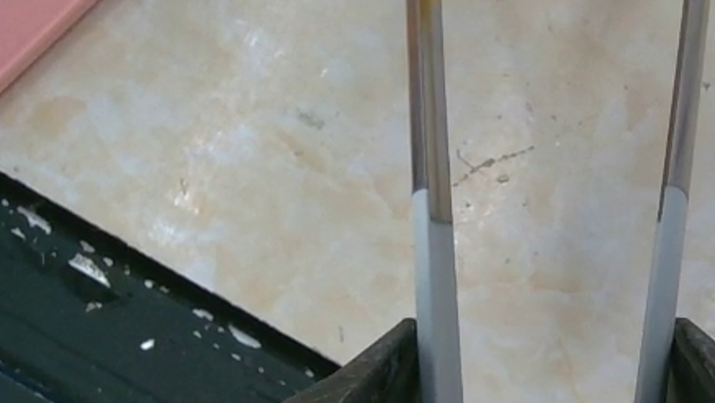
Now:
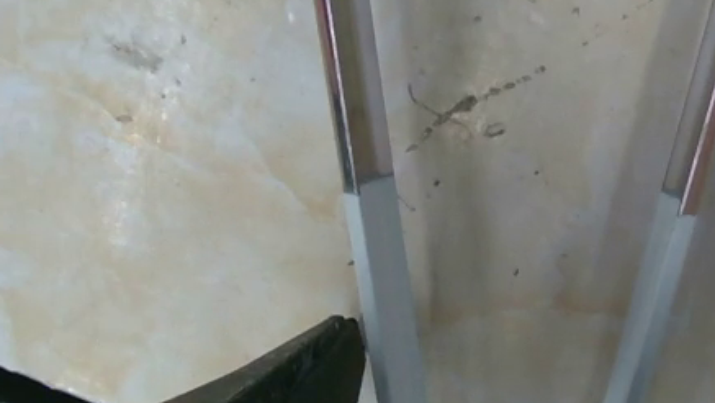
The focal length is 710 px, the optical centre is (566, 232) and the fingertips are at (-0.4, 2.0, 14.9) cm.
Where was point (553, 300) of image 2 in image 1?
[527, 279]
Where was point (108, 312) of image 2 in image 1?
[272, 262]
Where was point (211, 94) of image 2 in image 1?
[348, 144]
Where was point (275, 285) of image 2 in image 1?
[368, 256]
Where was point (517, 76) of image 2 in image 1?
[518, 150]
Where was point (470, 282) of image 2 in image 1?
[481, 264]
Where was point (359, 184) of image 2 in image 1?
[431, 220]
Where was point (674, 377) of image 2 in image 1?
[593, 331]
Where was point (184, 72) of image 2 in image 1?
[335, 131]
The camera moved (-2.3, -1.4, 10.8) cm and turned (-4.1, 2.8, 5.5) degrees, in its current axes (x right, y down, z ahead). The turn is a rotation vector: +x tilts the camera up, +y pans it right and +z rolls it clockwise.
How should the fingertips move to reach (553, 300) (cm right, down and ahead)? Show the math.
In image 1: (527, 279)
Lens distortion: small
With the camera's turn undone = (527, 279) rotated by (4.1, -2.8, -5.5) degrees = (495, 233)
Parallax in y = 233 - 300 = -67 px
Pixels from centre = 233 - 232 = 1 px
Depth = (focal length · move down - pixels from centre · move ahead) / parallax = (710 · (-1.4) - 1 · 10.8) / (-67) = (-994 - 10.8) / (-67) = -1004.8 / (-67) = 15.0 cm
Right of the camera = (x - centre x) · depth / focal length = (553 - 566) · 15.0 / 710 = -0.3 cm
Down from the camera = (y - centre y) · depth / focal length = (300 - 232) · 15.0 / 710 = 1.4 cm
Offset = (right, down, depth) - fingertips = (-0.3, 1.4, 15.0) - (-0.4, 2.0, 14.9) = (0.1, -0.6, 0.1) cm
Between the fingers? yes
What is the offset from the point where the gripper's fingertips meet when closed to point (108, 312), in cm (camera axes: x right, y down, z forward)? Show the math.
In image 1: (272, 262)
Lens distortion: small
With the camera's turn undone = (272, 262) rotated by (4.1, -2.8, -5.5) degrees = (233, 242)
Parallax in x = 233 - 108 = 125 px
Pixels from centre = 233 - 566 = -333 px
Depth = (focal length · move right - pixels from centre · move ahead) / parallax = (710 · (-2.3) - (-333) · 10.8) / 125 = (-1633 - (-3596.4)) / 125 = 1963.4 / 125 = 15.7 cm
Right of the camera = (x - centre x) · depth / focal length = (108 - 566) · 15.7 / 710 = -10.1 cm
Down from the camera = (y - centre y) · depth / focal length = (312 - 232) · 15.7 / 710 = 1.8 cm
Offset = (right, down, depth) - fingertips = (-10.1, 1.8, 15.7) - (-0.4, 2.0, 14.9) = (-9.7, -0.2, 0.8) cm
Between the fingers? no
